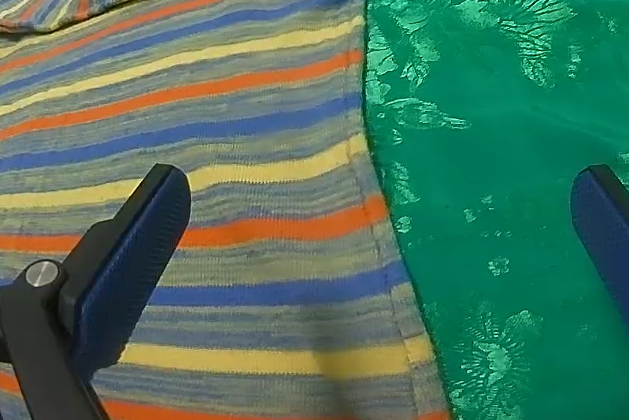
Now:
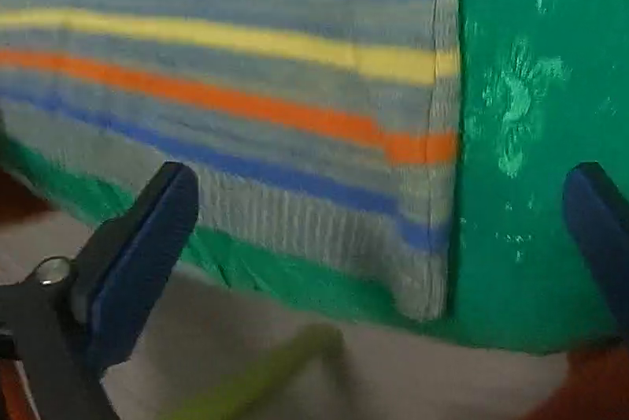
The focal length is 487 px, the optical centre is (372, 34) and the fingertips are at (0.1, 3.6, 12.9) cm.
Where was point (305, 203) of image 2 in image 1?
out of view
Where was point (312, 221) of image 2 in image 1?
out of view
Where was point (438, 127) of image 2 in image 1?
[426, 409]
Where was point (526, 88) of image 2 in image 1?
[502, 348]
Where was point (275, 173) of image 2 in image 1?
out of view
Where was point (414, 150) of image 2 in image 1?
out of view
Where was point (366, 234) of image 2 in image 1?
out of view
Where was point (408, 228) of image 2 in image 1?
out of view
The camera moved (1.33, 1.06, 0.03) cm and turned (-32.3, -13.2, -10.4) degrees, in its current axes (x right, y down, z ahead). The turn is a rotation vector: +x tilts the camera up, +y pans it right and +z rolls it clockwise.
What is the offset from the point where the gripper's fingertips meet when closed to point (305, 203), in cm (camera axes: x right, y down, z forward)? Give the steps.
Match in image 1: out of view, so can't triangulate
Depth ≈ 16.7 cm
Right of the camera ≈ -2.4 cm
Down from the camera ≈ 6.1 cm
Offset = (right, down, depth) − fingertips = (-2.4, 6.1, 16.7) − (0.1, 3.6, 12.9) = (-2.5, 2.5, 3.8) cm
Between the fingers? no
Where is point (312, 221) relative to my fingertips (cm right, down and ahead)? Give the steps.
Match in image 1: out of view, so can't triangulate
Depth ≈ 16.5 cm
Right of the camera ≈ -2.2 cm
Down from the camera ≈ 6.7 cm
Offset = (right, down, depth) − fingertips = (-2.2, 6.7, 16.5) − (0.1, 3.6, 12.9) = (-2.3, 3.1, 3.6) cm
Between the fingers? no
